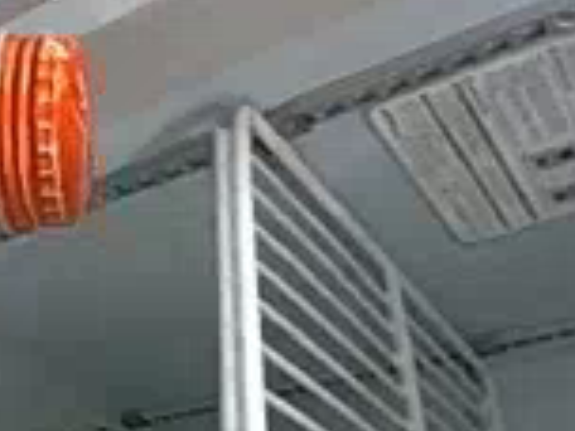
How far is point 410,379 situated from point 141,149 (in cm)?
17.6

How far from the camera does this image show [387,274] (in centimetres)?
46.6

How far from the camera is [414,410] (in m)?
0.428

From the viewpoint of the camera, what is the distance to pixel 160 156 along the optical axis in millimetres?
389

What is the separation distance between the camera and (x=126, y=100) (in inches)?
13.90

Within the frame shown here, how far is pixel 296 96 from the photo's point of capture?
0.361 metres

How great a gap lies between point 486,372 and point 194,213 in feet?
0.847

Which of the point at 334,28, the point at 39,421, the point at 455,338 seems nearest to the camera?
the point at 334,28

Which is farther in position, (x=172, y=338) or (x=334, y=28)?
(x=172, y=338)

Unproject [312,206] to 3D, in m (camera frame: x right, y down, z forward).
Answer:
(0.010, -0.005, 0.420)

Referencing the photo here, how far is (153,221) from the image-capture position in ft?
1.431

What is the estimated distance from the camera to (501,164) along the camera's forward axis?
41.6cm

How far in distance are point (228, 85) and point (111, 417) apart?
413mm

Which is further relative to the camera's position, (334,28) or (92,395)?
(92,395)

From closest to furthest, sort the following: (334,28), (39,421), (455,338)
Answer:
(334,28)
(455,338)
(39,421)

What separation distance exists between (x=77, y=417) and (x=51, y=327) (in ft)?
0.485

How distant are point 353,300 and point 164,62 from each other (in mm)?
178

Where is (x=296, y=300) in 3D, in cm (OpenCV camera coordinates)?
(0.2, 3.4, 34.6)

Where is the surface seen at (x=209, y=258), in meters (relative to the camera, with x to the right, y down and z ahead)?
(-0.045, 0.024, 0.472)

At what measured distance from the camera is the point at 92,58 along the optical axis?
33.0 centimetres

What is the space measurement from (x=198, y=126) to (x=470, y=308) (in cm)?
24.4

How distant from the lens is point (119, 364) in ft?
1.949

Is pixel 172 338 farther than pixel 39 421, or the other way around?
pixel 39 421
